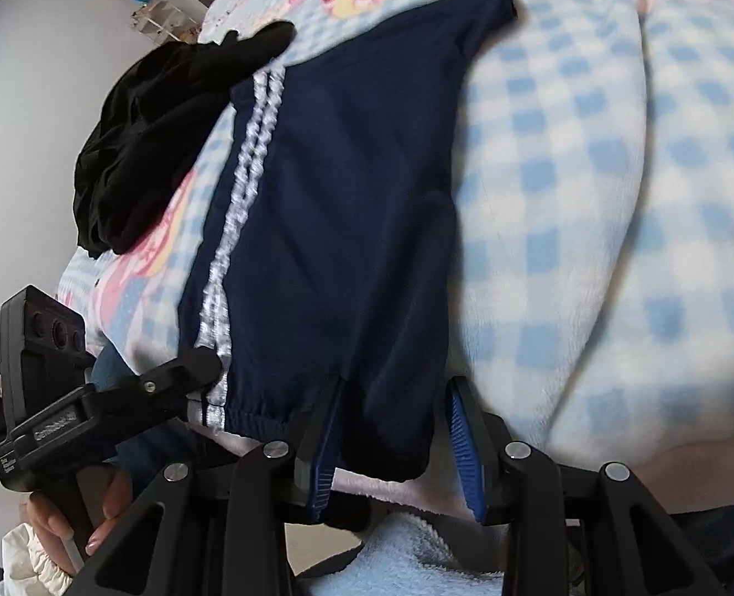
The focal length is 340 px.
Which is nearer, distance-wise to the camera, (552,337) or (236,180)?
(552,337)

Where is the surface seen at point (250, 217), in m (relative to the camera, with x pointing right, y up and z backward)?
(-0.066, 0.045, -0.180)

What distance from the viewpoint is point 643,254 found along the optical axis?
0.250 feet

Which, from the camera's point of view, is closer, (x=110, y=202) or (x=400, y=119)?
(x=400, y=119)

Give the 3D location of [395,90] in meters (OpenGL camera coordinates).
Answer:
(0.013, 0.106, -0.151)

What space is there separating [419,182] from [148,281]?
236 millimetres

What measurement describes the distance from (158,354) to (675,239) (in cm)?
28.7

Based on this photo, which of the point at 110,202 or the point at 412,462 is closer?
the point at 412,462

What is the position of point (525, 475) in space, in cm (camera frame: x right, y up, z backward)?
(3.5, -4.0, -6.2)

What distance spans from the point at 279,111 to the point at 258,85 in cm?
6.1

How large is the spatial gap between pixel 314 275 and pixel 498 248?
0.08 metres

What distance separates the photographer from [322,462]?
77 mm

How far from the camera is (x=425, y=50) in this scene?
0.15 meters

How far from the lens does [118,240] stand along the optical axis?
28.4 cm

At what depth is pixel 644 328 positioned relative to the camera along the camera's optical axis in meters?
0.07

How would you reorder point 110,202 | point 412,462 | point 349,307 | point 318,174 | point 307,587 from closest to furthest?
1. point 412,462
2. point 349,307
3. point 318,174
4. point 307,587
5. point 110,202

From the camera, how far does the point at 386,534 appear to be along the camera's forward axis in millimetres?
230

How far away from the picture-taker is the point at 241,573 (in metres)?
0.04

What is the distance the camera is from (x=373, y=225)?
0.13m

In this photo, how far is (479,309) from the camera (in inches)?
3.96

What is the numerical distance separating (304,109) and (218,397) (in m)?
0.18

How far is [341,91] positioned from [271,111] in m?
0.07

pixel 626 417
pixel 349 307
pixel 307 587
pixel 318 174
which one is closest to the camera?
pixel 626 417
